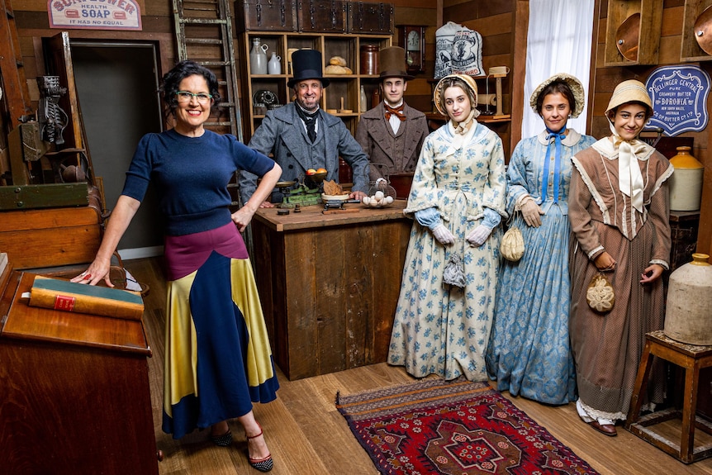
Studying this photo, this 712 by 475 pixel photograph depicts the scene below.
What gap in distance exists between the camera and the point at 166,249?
2396 mm

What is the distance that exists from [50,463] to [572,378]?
2424 millimetres

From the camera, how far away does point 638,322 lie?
2809 millimetres

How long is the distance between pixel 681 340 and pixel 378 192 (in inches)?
65.7

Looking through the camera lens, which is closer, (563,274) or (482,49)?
(563,274)

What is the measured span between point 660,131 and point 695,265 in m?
0.78

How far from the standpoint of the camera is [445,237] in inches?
124

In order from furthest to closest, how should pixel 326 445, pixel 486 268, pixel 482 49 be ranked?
pixel 482 49, pixel 486 268, pixel 326 445

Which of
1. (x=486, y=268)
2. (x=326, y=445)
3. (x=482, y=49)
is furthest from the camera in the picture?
(x=482, y=49)

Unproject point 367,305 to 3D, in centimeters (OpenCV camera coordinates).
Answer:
(6, 39, 343)

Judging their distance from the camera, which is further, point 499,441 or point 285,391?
point 285,391

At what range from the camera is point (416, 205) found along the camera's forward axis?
3217mm

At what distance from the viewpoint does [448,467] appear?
2.51m

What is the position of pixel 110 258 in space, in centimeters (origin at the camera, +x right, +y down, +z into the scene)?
(-86, 7, 208)

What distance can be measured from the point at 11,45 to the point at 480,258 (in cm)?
320

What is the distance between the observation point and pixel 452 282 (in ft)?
10.3

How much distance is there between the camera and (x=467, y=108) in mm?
3107

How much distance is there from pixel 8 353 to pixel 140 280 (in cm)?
392

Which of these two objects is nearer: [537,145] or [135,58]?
[537,145]

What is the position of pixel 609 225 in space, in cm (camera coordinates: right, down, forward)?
(118, -5, 278)

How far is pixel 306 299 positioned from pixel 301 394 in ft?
1.64

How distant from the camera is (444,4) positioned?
606 centimetres

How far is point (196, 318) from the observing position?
2.38 metres
